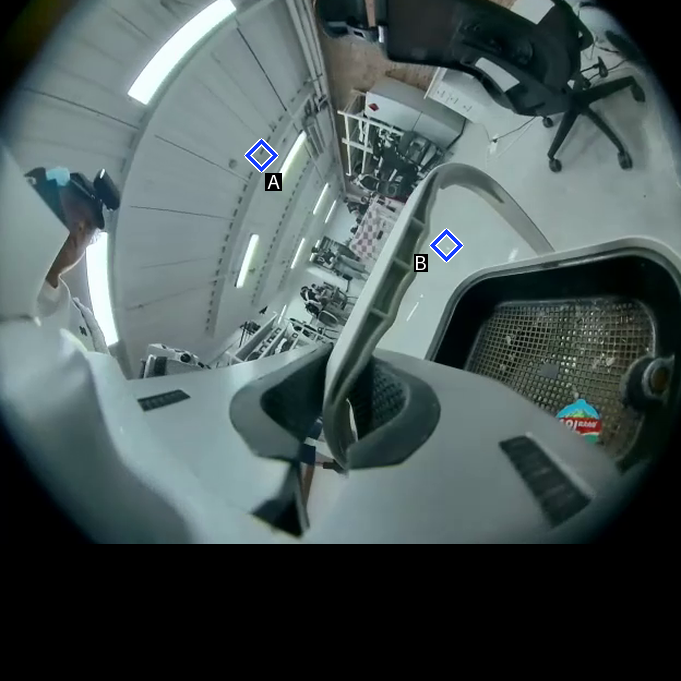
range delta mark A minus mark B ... 90 cm
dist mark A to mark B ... 287 cm
